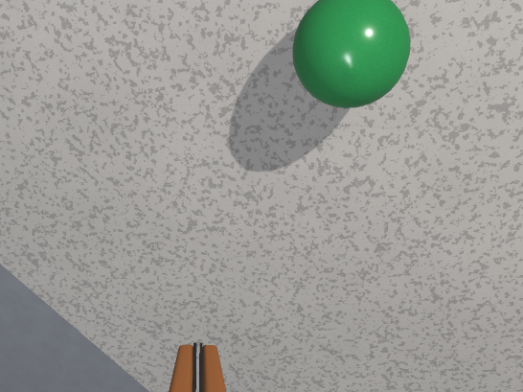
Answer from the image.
- measured fingertip distance to the ball: 0.105 m.
- approach-axis distance from fingertips to point [194, 56]: 0.109 m.
- point [203, 79] left-right offset relative to the gripper: Right by 0.002 m.
- point [203, 79] approach depth from the gripper tips: 0.110 m.
